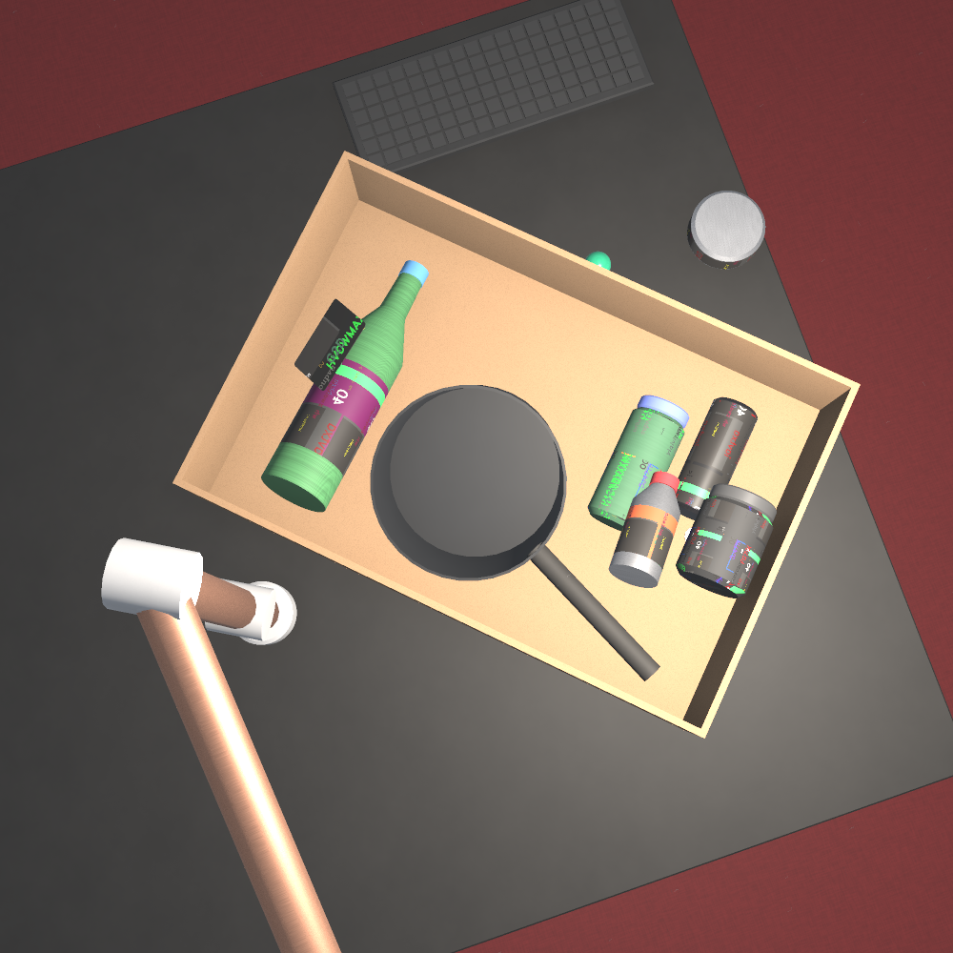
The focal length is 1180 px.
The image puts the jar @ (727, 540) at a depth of one hundred twenty-one centimetres.
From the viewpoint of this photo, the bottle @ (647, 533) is one hundred twenty-one centimetres away.
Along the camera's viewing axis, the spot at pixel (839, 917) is two hundred four centimetres out.
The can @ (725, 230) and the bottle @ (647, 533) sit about thirty-eight centimetres from each other.
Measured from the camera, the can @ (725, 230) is one hundred thirty-four centimetres away.
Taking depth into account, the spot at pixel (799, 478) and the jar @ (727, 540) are thirteen centimetres apart.
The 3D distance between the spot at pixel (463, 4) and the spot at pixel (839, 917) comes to one hundred eighty-one centimetres.
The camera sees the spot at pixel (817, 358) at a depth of two hundred eighteen centimetres.
